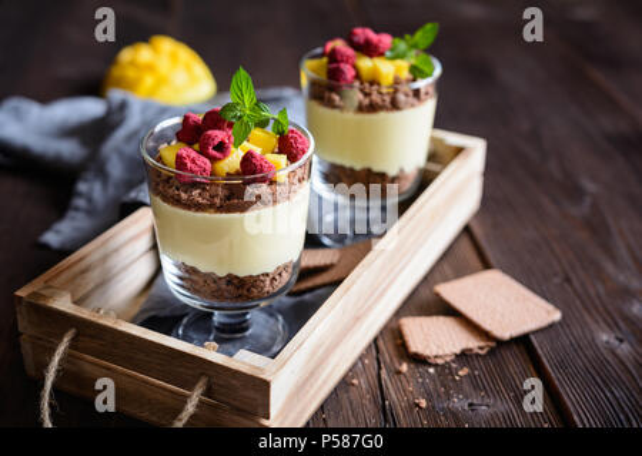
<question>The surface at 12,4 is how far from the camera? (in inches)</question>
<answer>about 45.8 in</answer>
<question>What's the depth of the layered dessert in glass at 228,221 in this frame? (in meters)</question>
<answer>about 0.584 m</answer>
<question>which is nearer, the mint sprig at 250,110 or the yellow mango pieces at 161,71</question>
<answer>the mint sprig</answer>
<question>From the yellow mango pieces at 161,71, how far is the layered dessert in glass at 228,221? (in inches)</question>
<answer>about 14.8 in</answer>
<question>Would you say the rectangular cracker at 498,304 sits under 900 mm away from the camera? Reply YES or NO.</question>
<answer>YES</answer>
